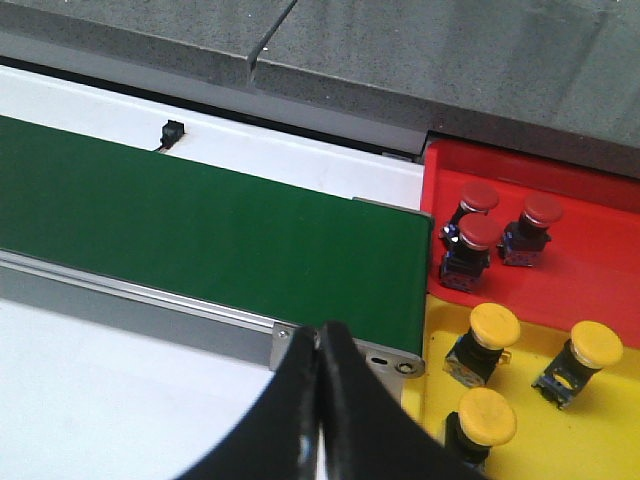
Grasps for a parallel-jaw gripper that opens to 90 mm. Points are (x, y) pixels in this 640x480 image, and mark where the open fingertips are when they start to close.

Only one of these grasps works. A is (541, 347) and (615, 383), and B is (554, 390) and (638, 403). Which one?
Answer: A

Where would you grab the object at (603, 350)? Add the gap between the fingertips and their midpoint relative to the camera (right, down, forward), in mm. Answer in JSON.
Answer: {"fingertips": [[546, 335], [611, 390]], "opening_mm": 58, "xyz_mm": [205, 105, 390]}

